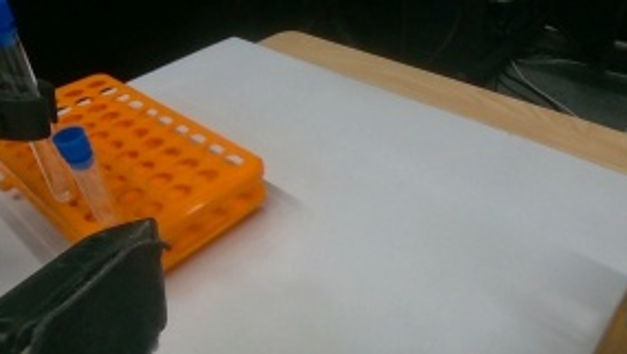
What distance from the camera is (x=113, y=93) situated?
0.452 metres

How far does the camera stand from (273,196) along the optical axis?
386mm

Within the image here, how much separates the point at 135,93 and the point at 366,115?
0.212 m

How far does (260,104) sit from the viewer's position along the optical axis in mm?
509

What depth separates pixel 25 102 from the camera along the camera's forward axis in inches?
9.69

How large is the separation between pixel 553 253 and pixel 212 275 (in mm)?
230

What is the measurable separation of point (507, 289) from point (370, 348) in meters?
0.096

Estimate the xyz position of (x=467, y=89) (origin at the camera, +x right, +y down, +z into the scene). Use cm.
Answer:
(17.4, -9.9, 53.5)

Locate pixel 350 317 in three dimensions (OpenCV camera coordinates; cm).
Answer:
(2.3, 8.6, 28.5)

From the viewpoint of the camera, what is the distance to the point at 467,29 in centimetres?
154.1

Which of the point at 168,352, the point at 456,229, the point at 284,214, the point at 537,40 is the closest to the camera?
the point at 168,352

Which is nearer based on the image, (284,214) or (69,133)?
(69,133)

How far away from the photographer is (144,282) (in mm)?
78

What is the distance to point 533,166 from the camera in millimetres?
384

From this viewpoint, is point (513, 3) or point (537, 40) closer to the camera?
point (513, 3)

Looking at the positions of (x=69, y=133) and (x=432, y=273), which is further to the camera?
(x=432, y=273)

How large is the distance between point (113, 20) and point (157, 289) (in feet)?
4.047

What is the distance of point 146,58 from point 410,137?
1014mm

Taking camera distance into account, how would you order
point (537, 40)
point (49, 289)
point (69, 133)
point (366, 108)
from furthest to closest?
point (537, 40) → point (366, 108) → point (69, 133) → point (49, 289)

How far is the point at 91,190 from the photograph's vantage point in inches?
10.69

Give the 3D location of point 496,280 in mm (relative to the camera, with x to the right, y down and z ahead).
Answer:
(117, 66, 296)

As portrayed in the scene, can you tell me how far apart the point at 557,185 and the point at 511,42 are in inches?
63.47

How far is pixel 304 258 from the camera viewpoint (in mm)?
329
